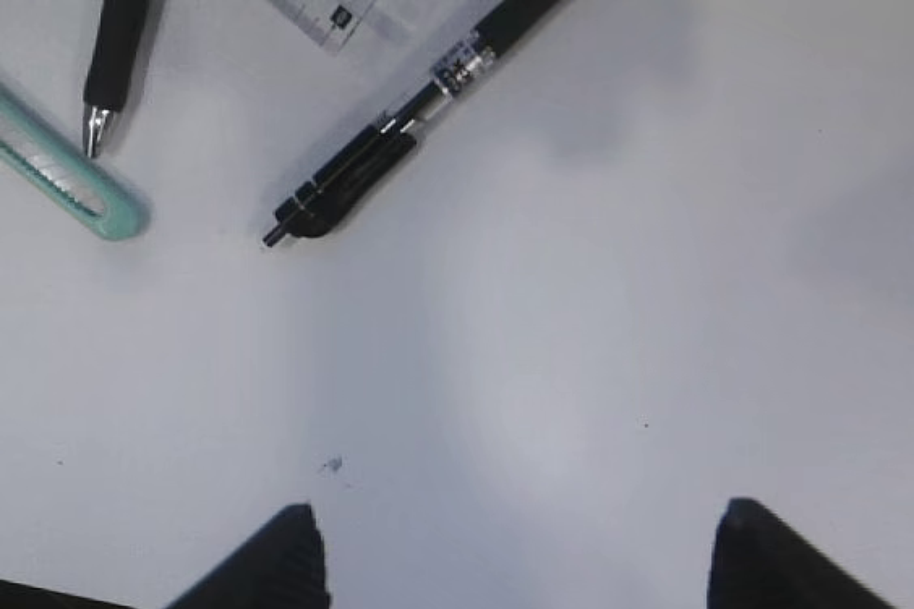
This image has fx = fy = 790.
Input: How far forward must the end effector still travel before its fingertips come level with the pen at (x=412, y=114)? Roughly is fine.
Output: 16 centimetres.
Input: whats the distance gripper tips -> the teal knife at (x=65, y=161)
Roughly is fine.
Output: 21 centimetres.
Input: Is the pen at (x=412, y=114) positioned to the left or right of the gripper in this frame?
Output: Left.
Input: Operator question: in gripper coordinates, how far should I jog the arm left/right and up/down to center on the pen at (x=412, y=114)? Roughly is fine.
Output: 3 centimetres left, then 4 centimetres up.
